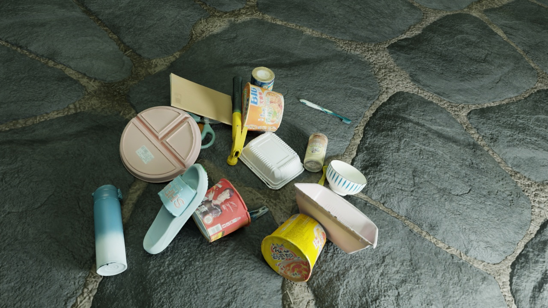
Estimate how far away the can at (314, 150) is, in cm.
118.6
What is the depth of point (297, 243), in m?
0.895
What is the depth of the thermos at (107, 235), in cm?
93.3
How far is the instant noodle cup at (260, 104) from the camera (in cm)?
120.8
